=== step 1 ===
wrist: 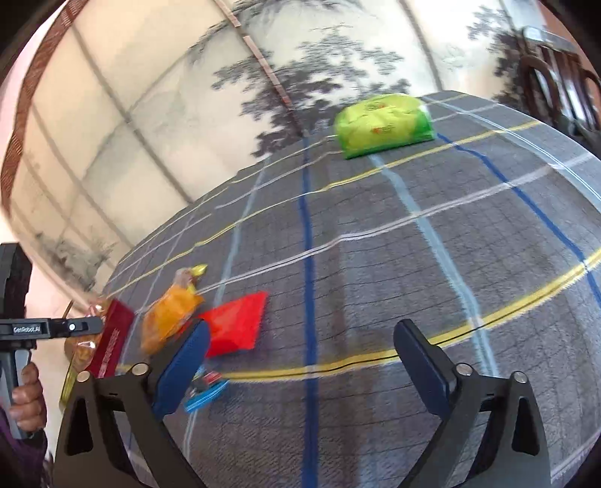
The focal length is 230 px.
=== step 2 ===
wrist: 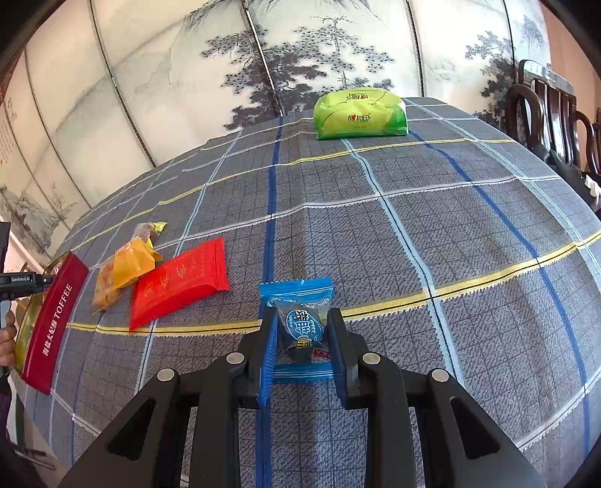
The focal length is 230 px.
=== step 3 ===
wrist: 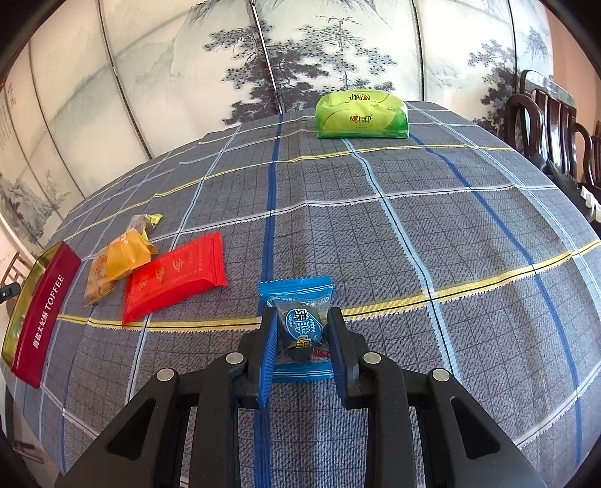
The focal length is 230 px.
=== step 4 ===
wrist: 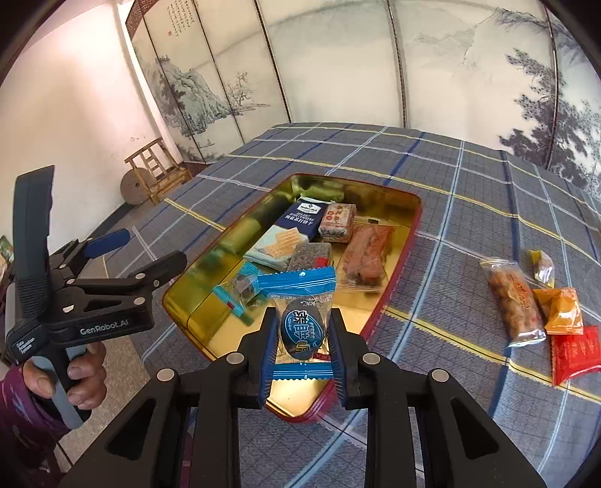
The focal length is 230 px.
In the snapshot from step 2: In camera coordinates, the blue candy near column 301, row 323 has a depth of 11.0 cm.
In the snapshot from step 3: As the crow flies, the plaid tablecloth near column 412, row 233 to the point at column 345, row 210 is 6.2 cm.
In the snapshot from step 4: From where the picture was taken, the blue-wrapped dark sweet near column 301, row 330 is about 10.5 cm away.
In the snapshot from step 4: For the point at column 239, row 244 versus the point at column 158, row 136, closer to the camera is the point at column 239, row 244.
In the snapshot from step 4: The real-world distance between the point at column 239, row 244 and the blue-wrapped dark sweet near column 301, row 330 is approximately 18.5 cm.
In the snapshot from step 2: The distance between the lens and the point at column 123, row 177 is 69.6 cm.
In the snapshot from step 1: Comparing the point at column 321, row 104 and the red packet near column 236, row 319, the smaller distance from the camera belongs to the red packet near column 236, row 319.
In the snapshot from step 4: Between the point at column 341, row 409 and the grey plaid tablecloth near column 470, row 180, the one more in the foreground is the point at column 341, row 409.
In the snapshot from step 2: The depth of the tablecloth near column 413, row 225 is 16.5 cm.
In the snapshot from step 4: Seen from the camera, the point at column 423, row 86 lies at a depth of 48.0 cm.
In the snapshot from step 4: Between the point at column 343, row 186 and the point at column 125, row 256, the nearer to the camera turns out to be the point at column 343, row 186.
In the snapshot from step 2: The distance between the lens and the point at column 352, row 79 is 53.9 cm.
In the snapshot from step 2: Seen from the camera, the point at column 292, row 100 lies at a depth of 57.3 cm.
